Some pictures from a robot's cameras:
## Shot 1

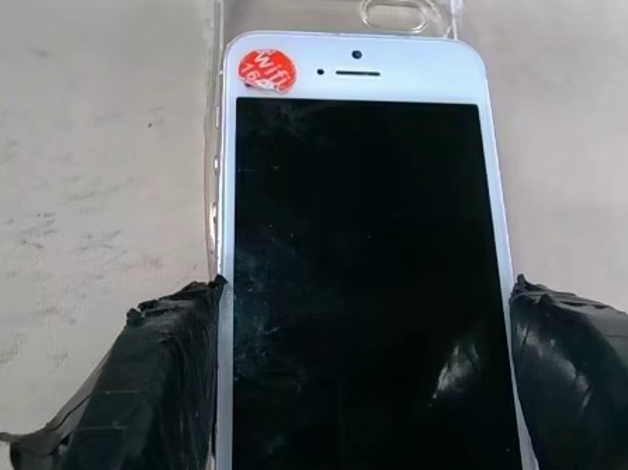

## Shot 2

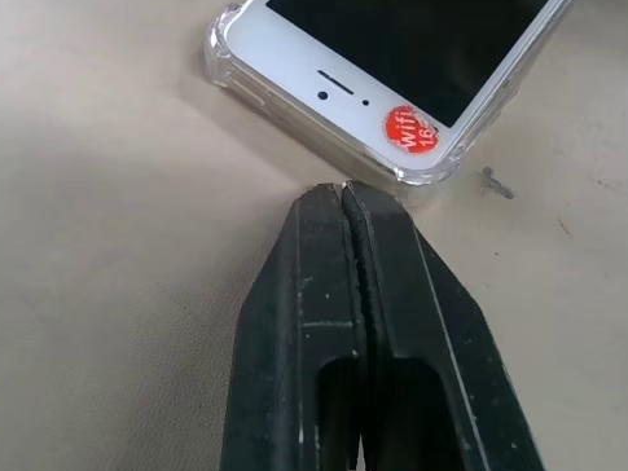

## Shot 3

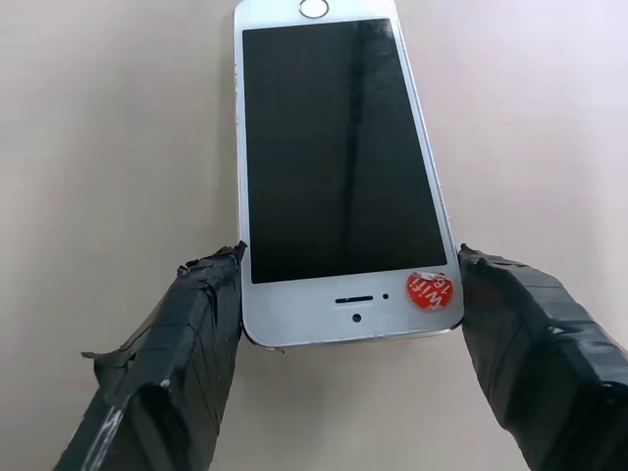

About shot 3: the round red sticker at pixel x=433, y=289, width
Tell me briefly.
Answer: 1.1cm wide.
